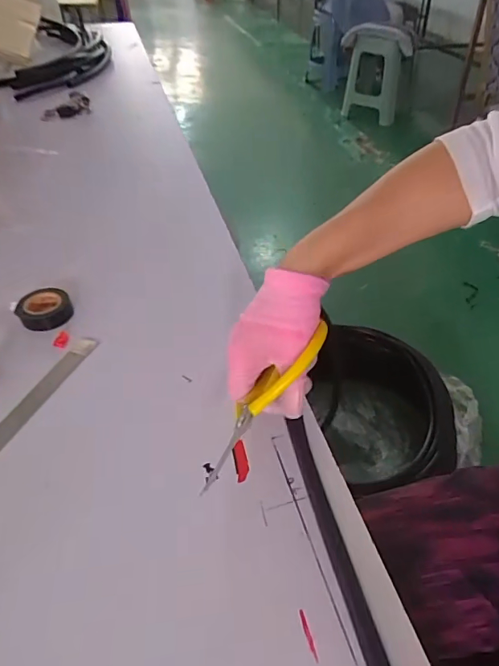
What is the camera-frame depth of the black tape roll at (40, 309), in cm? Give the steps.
Edges: (13, 309), (74, 309)
Actual size across the line of sight ≈ 6.6 cm
Size in the image = 74 - 13 = 61 px
Focal length ≈ 450 px
Distance from the camera = focal length * actual size / size in the image = 450 * 6.6 / 61 = 48.7 cm
